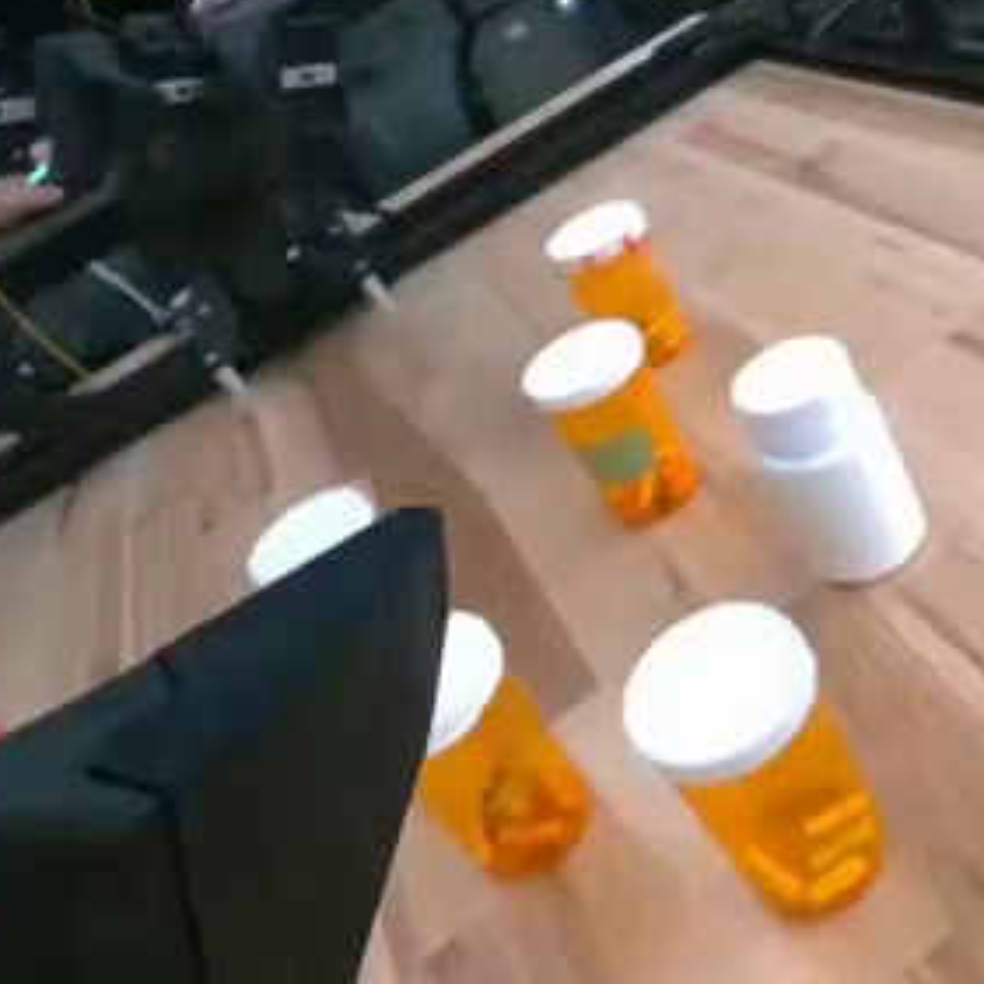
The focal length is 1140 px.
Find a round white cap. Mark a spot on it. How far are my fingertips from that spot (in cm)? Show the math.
Where the fingertips would meet: at (775, 551), depth: about 10.9 cm
Round white cap: at (477, 653), depth: about 29.3 cm
Forward = object depth - fingertip depth = 29.3 - 10.9 = 18.4 cm
Right of the fingertips: about -5.9 cm
Down from the fingertips: about 5.8 cm
Straight-line distance = sqrt(forward^2 + right^2 + down^2) = sqrt(18.4^2 + (-5.9)^2 + 5.8^2) = 20.2 cm
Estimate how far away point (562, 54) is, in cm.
327.4
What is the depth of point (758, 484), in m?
0.410
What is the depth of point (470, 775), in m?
0.289
